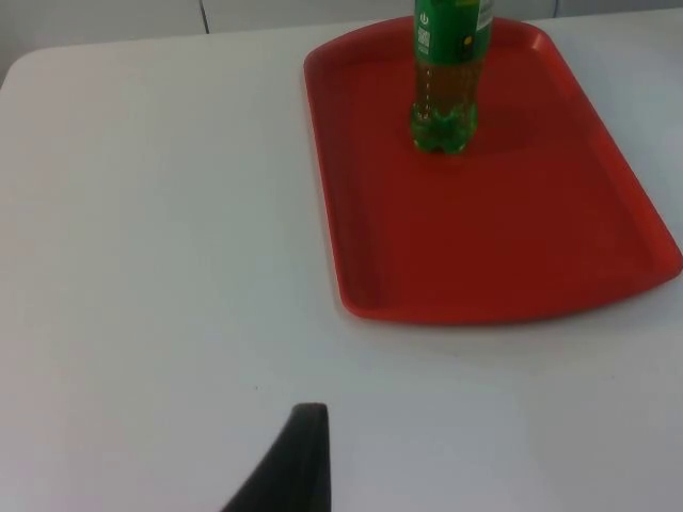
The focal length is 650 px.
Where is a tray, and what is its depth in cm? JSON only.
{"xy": [501, 246], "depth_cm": 51.3}
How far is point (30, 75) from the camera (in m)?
0.69
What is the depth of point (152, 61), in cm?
69.9
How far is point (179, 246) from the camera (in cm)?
52.7
